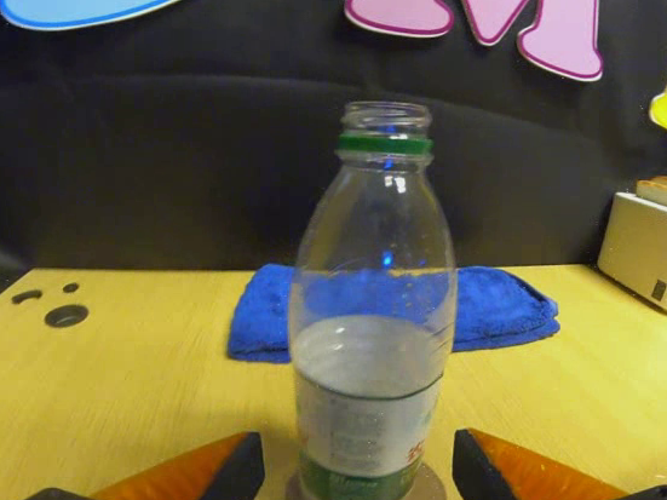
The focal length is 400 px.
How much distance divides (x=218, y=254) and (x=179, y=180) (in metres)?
0.110

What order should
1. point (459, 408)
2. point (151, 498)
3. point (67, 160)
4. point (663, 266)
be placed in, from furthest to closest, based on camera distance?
point (663, 266) → point (67, 160) → point (459, 408) → point (151, 498)

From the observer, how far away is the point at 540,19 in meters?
0.323

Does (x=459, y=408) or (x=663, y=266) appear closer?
(x=459, y=408)

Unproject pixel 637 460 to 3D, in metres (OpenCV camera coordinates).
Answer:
(0.213, 0.169, 0.172)

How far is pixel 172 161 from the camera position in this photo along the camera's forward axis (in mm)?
358

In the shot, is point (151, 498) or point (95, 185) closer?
point (151, 498)

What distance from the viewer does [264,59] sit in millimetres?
318

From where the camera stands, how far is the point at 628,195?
47.8 centimetres

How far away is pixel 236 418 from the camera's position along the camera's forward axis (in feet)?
0.778

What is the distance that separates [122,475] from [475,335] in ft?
1.021

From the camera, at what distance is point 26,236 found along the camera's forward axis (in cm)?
36.3

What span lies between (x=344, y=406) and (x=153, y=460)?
0.537ft

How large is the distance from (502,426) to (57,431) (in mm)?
315

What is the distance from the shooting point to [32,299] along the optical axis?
35.3 cm

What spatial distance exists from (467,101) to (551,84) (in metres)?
0.122

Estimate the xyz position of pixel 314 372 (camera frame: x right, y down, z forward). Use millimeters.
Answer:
(-6, 43, 116)

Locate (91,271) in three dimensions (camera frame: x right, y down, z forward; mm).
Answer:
(-307, 28, 428)

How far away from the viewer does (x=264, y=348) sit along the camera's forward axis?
308 millimetres

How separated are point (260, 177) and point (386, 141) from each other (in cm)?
30.1

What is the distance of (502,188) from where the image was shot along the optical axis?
444mm

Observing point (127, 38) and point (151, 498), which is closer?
point (151, 498)

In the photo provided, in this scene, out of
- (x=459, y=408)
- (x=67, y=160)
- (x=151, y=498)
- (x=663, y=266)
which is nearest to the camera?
(x=151, y=498)
